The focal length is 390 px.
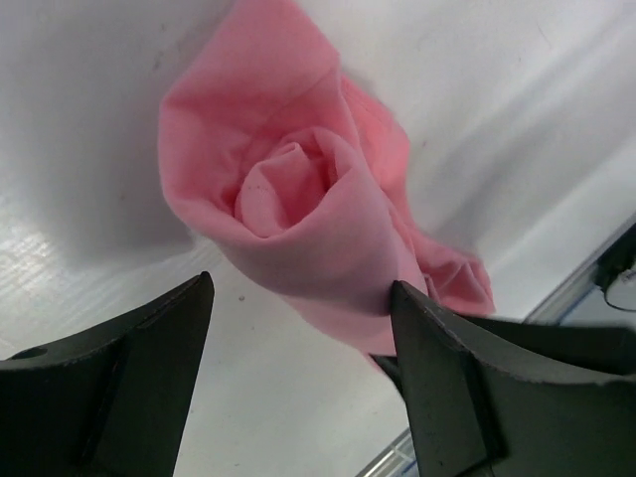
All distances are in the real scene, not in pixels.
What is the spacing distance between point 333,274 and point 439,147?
0.113 metres

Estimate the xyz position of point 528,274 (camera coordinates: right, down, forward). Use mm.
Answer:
(195, 31, 357)

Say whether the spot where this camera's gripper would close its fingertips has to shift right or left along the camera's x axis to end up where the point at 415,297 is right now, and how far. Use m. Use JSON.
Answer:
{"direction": "right", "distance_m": 0.037}

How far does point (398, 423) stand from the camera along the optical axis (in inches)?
14.63

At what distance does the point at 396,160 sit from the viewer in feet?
0.623

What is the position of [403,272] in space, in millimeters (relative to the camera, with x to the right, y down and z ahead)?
(38, 14, 170)

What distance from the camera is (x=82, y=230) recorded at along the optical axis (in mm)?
135

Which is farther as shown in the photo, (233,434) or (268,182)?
(233,434)

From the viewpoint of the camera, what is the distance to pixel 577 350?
0.530ft

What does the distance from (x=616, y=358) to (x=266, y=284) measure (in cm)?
13.7

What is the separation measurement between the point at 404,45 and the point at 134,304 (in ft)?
0.520

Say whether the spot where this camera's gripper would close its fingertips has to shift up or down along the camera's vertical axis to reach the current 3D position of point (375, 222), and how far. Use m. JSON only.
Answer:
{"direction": "up", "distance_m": 0.024}

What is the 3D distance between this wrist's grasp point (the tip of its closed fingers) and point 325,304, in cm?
1.2

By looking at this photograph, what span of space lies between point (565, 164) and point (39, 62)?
0.324 metres

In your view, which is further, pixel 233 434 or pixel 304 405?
pixel 304 405

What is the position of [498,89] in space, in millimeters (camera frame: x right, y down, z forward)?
(100, -83, 212)

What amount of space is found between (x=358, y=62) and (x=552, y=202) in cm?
23.5

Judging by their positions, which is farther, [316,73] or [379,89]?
[379,89]

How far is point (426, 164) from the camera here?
21.1 centimetres

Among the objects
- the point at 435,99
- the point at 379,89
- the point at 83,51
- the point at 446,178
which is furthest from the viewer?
the point at 446,178

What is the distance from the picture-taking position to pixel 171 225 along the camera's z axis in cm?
15.1

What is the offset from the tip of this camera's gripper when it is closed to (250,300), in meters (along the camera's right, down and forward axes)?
(-0.027, 0.012, 0.044)

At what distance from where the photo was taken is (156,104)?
0.127m

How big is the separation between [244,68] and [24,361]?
10.6 cm

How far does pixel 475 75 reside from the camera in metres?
0.197

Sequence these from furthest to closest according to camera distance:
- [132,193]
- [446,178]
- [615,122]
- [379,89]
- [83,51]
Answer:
[615,122]
[446,178]
[379,89]
[132,193]
[83,51]

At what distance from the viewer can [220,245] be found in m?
0.129
